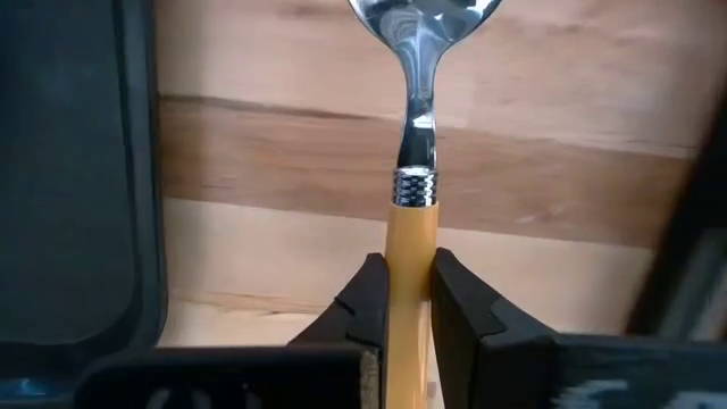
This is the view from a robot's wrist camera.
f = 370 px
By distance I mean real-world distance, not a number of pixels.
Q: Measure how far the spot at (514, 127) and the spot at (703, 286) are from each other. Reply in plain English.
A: The distance of the spot at (514, 127) from the spot at (703, 286) is about 11cm.
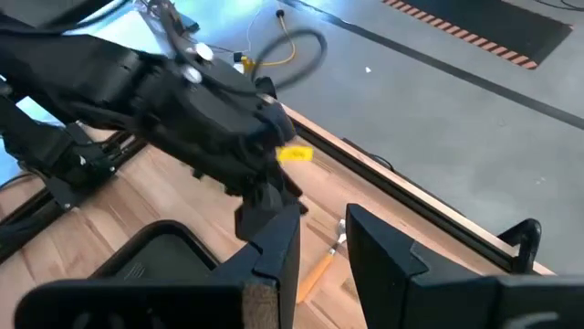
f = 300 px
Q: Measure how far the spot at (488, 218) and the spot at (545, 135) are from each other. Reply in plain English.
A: The distance of the spot at (488, 218) from the spot at (545, 135) is about 59cm.
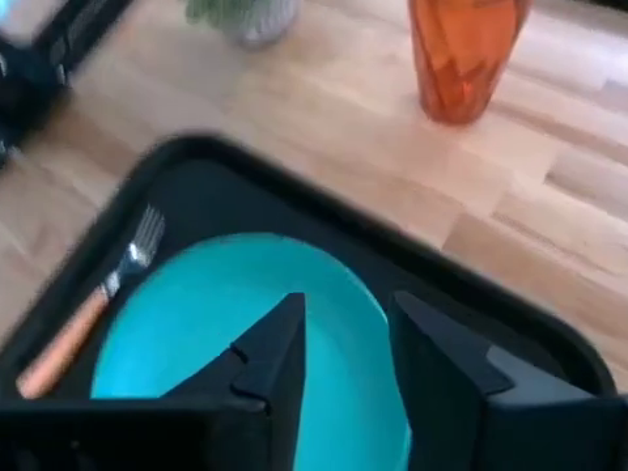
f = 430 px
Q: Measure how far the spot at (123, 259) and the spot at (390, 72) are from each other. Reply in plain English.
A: The distance of the spot at (123, 259) from the spot at (390, 72) is about 32cm.
